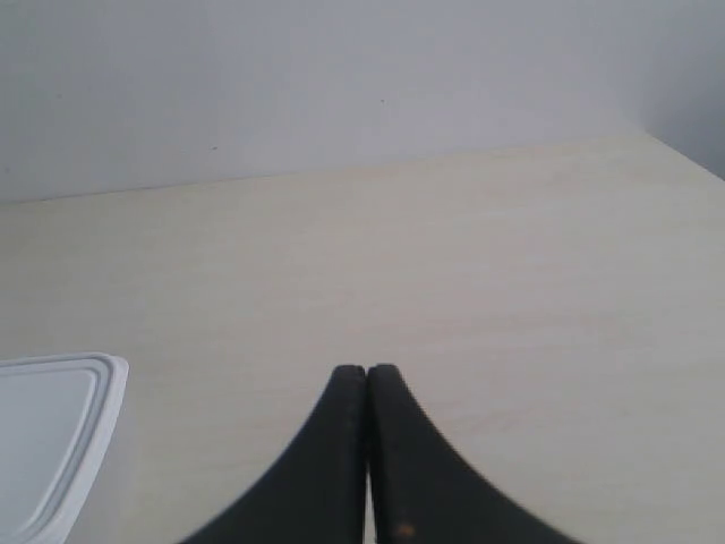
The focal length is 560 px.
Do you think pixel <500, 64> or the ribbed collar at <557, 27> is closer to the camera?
not in frame
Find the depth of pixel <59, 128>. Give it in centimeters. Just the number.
65.5
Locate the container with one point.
<51, 435>
